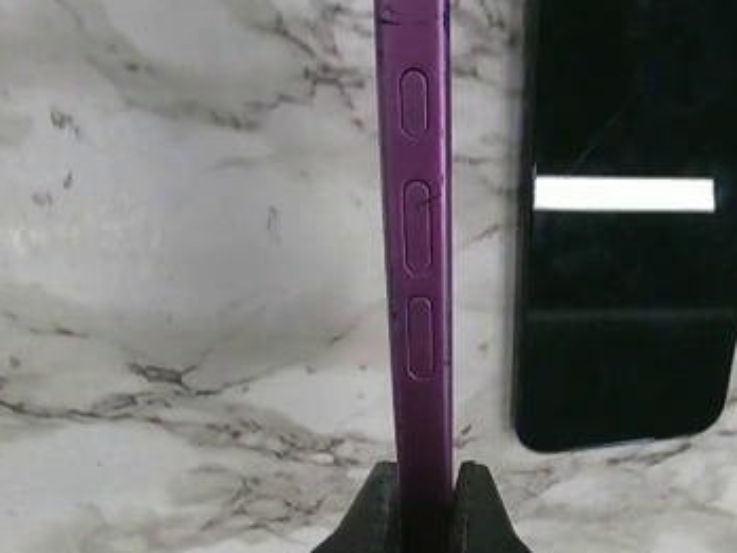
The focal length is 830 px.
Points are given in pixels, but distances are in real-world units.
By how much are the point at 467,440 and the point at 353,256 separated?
0.231 feet

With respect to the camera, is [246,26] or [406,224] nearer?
[406,224]

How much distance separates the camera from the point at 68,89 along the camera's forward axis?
208 mm

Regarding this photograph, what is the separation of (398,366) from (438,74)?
36mm

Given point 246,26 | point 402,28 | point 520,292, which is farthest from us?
point 520,292

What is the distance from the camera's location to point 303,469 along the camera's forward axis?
25.1cm

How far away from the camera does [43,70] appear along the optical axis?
20.6cm

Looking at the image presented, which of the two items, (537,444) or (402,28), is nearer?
(402,28)

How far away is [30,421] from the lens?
0.235m

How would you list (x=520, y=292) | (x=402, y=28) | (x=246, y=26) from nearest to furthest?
(x=402, y=28) → (x=246, y=26) → (x=520, y=292)

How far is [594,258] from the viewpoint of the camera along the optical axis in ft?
0.755

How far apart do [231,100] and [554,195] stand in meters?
0.086

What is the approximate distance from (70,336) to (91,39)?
2.96 inches

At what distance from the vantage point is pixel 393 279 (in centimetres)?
10.1

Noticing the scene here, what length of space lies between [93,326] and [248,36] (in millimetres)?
85

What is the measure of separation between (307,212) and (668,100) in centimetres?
9.9

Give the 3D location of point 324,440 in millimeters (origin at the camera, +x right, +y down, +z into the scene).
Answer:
(-13, 49, 248)

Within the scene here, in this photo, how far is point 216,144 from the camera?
216 mm

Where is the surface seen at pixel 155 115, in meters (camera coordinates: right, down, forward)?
(-0.050, -0.038, 0.212)

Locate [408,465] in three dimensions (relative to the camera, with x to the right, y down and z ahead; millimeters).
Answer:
(5, 26, 111)

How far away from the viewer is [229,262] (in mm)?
227

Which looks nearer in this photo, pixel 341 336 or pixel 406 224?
pixel 406 224

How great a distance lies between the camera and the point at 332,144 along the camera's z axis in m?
0.220
